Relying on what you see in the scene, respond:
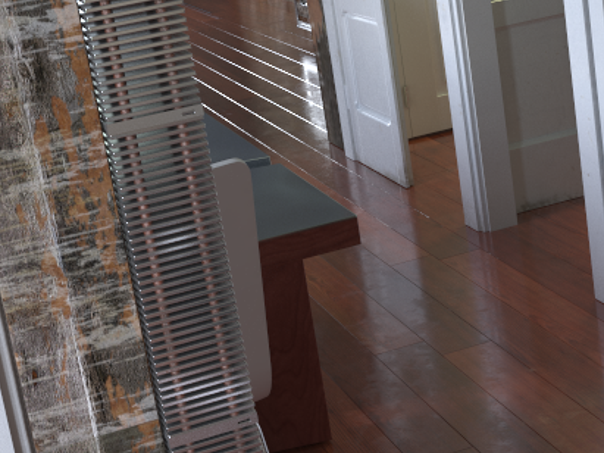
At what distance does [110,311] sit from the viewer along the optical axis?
157 cm

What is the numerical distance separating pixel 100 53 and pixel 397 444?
1.72 m

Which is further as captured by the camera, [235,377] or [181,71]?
[235,377]

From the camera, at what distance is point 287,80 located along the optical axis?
7.03 m

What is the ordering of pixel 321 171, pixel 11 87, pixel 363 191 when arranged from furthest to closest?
pixel 321 171 → pixel 363 191 → pixel 11 87

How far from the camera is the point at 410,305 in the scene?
374cm

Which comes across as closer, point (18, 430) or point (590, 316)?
point (18, 430)

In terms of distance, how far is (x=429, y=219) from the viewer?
14.5 feet

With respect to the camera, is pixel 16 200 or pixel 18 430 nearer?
pixel 16 200

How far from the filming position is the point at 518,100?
14.0 feet

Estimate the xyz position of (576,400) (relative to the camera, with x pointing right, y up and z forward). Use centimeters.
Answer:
(63, -40, 304)

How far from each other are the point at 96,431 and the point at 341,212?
0.97 m

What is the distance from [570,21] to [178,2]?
2.04 metres

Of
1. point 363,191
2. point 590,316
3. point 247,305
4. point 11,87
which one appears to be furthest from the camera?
point 363,191

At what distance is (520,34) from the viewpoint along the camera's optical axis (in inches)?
166

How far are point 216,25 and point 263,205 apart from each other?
6817 millimetres

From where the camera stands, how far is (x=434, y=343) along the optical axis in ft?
11.4

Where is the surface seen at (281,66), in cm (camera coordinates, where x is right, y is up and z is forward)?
(-12, 91, 741)

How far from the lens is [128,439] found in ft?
5.30

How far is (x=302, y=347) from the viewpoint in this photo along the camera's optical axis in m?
2.96

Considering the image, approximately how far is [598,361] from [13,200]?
205 centimetres

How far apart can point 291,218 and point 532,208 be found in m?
2.03

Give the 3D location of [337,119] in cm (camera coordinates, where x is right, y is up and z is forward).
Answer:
(15, 45, 544)
